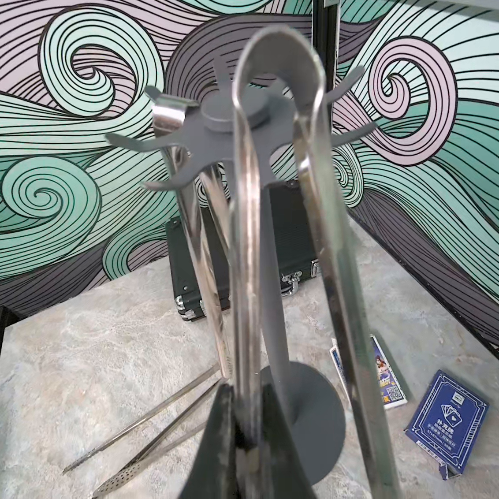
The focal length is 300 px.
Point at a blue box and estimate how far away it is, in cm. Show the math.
Pixel: (442, 430)
Endpoints: (431, 456), (467, 389)
Size in pixels = √((467 − 431)² + (456 − 389)²) = 76 px
Physical size ≈ 9.6 cm
Distance from the camera = focal length × physical size / size in pixels = 300 × 9.6 / 76 = 37.9 cm
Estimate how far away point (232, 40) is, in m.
0.507
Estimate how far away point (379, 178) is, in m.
0.561
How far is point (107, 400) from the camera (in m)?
0.464
